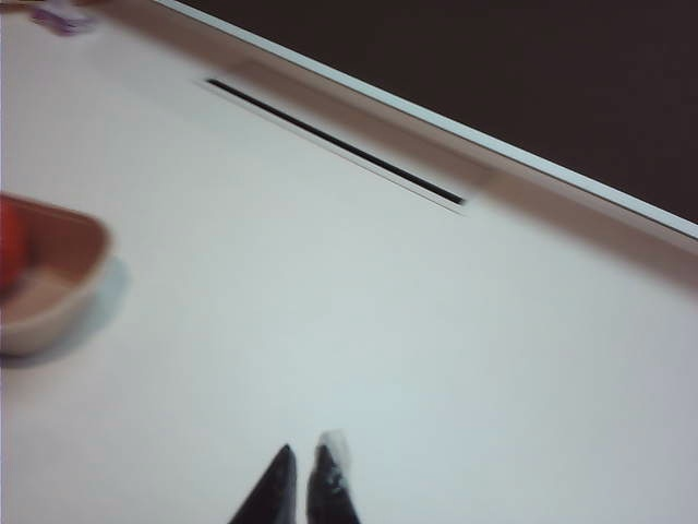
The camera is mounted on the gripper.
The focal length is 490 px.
Q1. Not the pixel distance, the real one: how far is point <22, 250> from point <676, 361>? Answer in cm. Tell me briefly.
A1. Best guess: 51.5 cm.

Q2. Estimate how far from the lens point <181, 427> is. Answer in cm. Tell me briefly.
A2. Its depth is about 30.5 cm.

Q3. Is the distance from the camera to point <74, 467> greater than the distance to point <676, 361>? True or false?
A3. False.

Q4. So how far away from us is point <233, 450> in this picture? Answer in cm. Tell me briefly.
A4. It's 30.0 cm away.

Q5. Is point <132, 251> nearer to the camera than point <22, 250>, or the other way round? Tell me briefly.
A5. Point <22, 250> is closest.

Q6. Estimate the distance from the camera to point <515, 164>. Answer in cm. Tell me briefly.
A6. Point <515, 164> sits about 62.0 cm away.

